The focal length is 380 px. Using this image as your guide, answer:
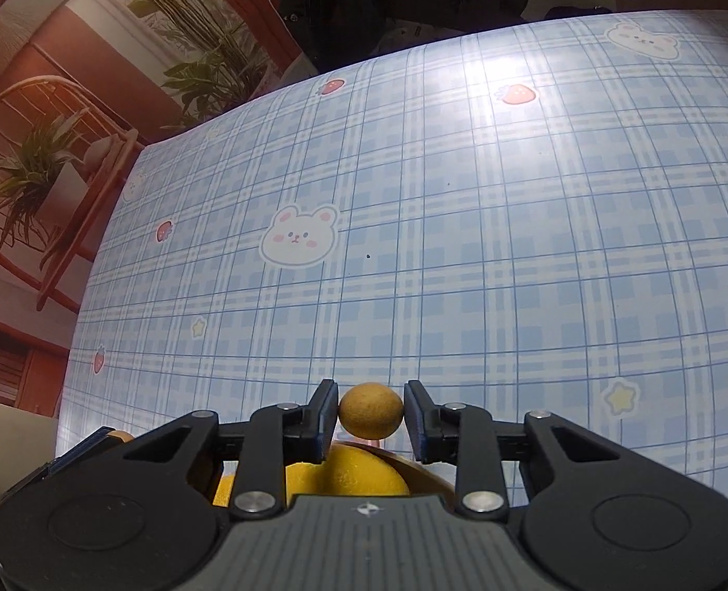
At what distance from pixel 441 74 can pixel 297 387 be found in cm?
26.8

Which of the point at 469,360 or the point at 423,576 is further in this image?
the point at 469,360

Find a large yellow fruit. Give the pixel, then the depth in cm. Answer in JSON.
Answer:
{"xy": [350, 477], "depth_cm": 14.7}

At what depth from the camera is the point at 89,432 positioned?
32.6cm

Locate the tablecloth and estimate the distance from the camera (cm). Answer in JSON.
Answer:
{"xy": [527, 238], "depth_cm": 20.2}

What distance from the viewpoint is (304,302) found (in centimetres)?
25.4

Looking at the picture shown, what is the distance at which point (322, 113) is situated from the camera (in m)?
0.329

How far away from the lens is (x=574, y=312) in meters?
0.176

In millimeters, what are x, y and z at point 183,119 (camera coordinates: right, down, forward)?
(-450, -437, 824)

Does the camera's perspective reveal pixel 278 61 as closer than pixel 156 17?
No

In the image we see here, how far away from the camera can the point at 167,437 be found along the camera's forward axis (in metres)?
0.075

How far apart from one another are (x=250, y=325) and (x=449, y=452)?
8.13 inches

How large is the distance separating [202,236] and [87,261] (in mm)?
656

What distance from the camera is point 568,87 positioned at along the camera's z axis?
0.730 ft

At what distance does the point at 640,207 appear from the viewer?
0.574 ft

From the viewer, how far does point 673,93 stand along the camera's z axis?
18.1cm

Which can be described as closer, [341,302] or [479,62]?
[341,302]

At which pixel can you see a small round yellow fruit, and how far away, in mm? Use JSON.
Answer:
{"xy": [371, 412], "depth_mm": 124}

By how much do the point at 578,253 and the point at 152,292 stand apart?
14.24 inches

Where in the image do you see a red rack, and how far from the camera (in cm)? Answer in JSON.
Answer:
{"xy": [90, 205], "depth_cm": 71.3}

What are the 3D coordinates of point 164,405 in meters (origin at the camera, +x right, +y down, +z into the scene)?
(-0.165, 0.091, 0.282)
